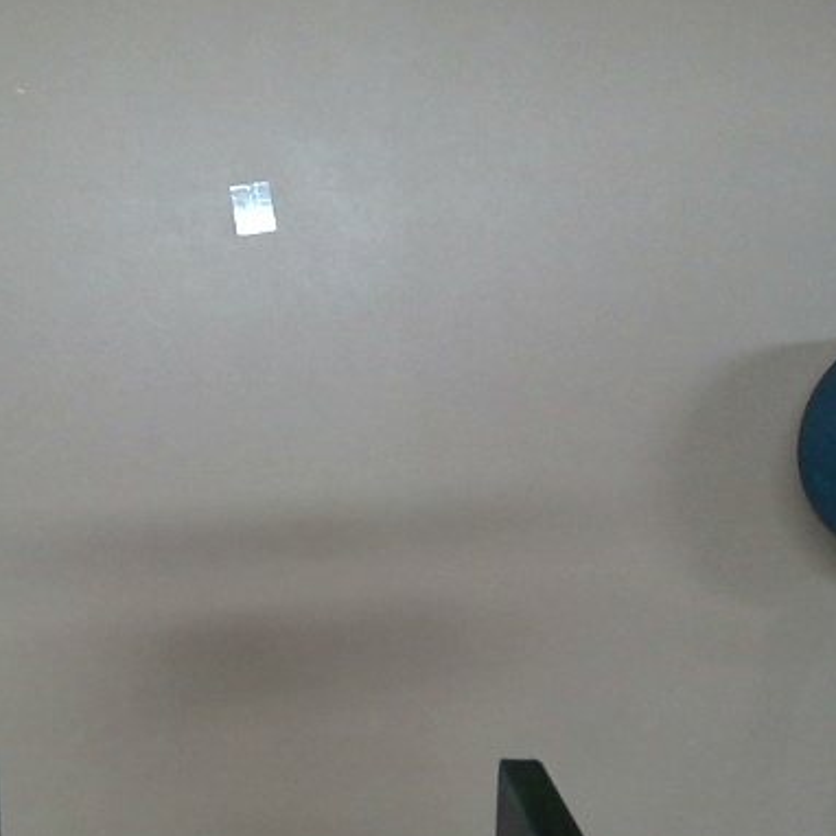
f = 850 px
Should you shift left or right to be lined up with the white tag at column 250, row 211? left
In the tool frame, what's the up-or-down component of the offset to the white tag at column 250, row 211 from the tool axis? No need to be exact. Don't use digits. up by eighteen centimetres
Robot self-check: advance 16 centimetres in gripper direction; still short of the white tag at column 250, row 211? yep
